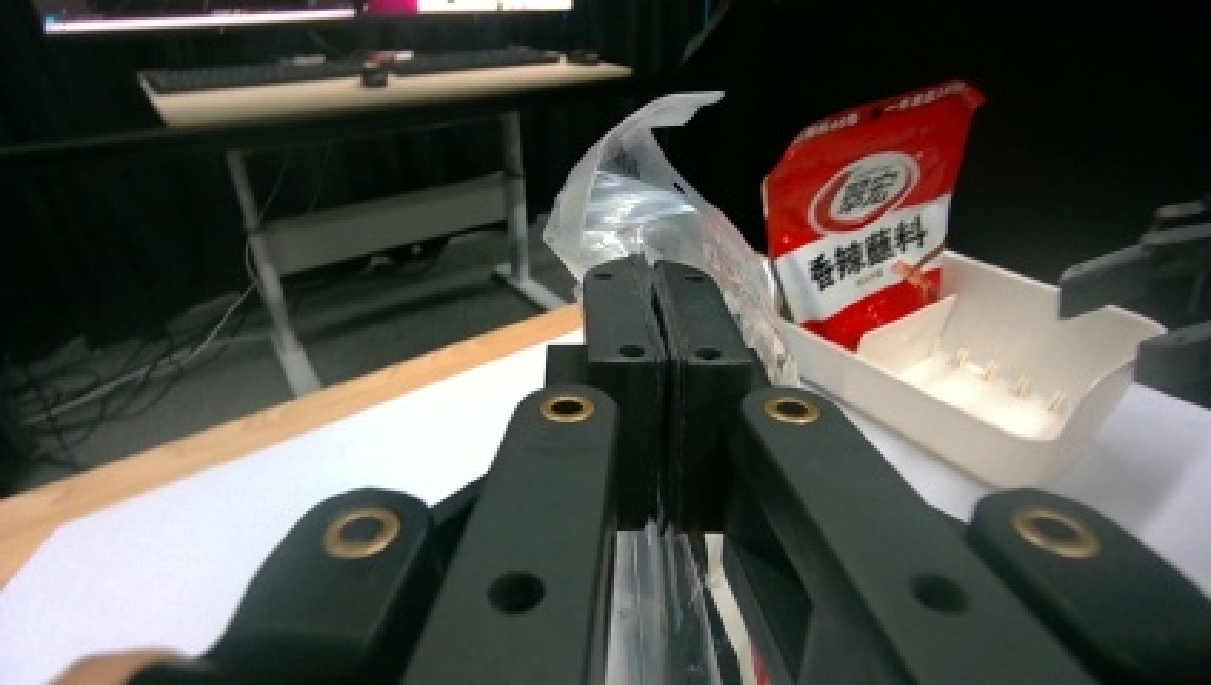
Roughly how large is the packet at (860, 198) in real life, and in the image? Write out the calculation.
Physical span ≈ 17.3 cm
Opposite edges: (828, 335), (884, 101)
Span in the image = √((884 - 828)² + (335 - 101)²) = 241 px
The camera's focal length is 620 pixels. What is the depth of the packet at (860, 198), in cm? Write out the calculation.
Depth = focal length × physical span / span in the image = 620 × 17.3 / 241 = 44.5 cm
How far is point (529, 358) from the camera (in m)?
0.55
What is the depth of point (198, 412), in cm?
153.6
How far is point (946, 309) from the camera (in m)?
0.52
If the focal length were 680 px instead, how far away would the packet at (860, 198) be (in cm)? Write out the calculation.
Depth = focal length × physical span / span in the image = 680 × 17.3 / 241 = 48.8 cm
